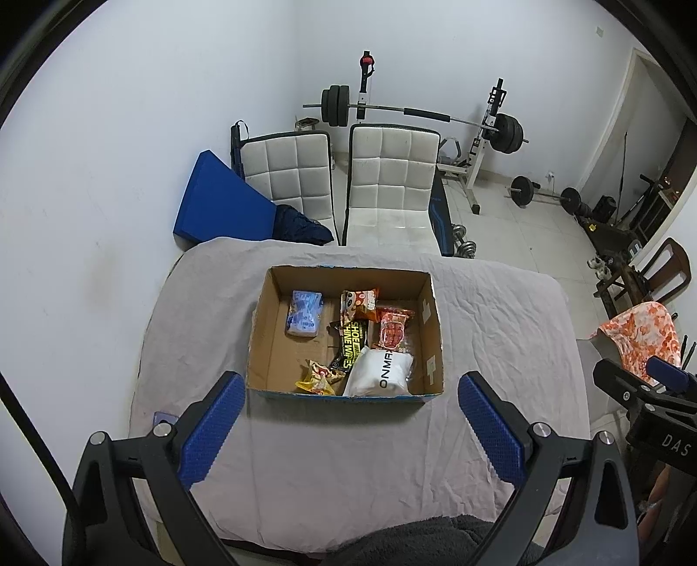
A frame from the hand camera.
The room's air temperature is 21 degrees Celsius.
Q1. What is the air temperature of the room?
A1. The air temperature of the room is 21 degrees Celsius.

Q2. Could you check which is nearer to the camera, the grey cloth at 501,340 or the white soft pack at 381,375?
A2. the white soft pack

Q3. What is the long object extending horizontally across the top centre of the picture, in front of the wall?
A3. It is a barbell loaded with dark weight plates.

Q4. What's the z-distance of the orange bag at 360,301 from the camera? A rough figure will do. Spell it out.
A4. fifty-two centimetres

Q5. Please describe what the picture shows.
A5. The picture shows an open cardboard box of assorted packaged items on a cloth-covered surface between two robotic grippers, with chairs and weightlifting equipment in the background.

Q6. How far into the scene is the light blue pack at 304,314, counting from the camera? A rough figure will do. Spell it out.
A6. fifty-three centimetres

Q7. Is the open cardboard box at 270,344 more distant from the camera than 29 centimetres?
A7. yes

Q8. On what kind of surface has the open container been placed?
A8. It has been placed on a surface covered with a light grey cloth.

